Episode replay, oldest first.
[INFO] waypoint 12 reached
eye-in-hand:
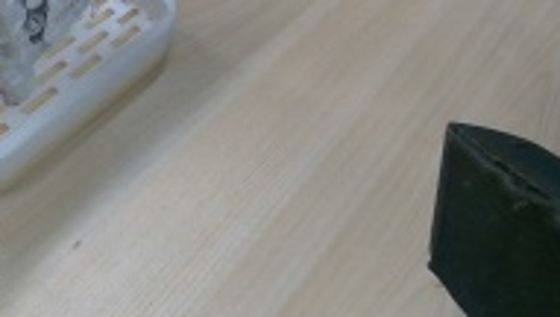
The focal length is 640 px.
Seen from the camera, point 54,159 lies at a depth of 270 mm.
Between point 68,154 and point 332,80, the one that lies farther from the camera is point 332,80.
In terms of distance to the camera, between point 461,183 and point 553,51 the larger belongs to point 553,51.
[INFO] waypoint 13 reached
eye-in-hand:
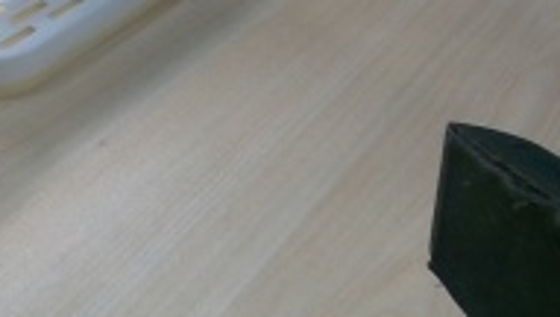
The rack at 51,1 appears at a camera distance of 269 mm.
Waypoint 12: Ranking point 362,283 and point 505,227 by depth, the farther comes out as point 362,283.
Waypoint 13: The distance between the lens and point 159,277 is 220 mm.
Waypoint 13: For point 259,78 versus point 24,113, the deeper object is point 259,78.
